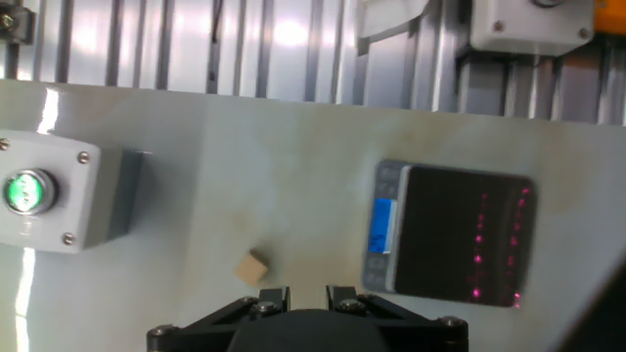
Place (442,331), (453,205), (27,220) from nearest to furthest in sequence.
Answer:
1. (442,331)
2. (27,220)
3. (453,205)

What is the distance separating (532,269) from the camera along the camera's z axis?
0.37 meters

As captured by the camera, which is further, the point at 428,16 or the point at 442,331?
the point at 428,16

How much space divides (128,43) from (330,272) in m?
0.25

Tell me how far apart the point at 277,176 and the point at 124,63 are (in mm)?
154

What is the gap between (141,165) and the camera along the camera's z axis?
360 mm

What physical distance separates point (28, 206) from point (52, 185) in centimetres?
1.8

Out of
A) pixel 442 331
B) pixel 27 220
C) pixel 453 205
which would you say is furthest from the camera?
pixel 453 205

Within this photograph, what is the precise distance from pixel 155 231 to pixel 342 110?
182mm

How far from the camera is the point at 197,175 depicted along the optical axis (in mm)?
361

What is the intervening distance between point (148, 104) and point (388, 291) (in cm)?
24.6

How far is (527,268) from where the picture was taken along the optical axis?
36.6 cm

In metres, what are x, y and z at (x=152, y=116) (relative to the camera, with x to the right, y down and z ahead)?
(-0.133, -0.045, 0.359)

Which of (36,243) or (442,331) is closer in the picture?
(442,331)

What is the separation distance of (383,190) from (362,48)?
4.63 inches

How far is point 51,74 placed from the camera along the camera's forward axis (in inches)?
14.11

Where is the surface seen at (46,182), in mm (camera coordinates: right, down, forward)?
(-169, 6, 279)

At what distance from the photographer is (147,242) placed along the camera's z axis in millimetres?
361

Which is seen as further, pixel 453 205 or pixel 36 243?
pixel 453 205

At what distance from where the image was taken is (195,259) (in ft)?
1.19

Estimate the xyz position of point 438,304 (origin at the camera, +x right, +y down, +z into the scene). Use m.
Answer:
(0.101, 0.109, 0.366)

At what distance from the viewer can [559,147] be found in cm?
36.7

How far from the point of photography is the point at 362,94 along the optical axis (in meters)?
0.36
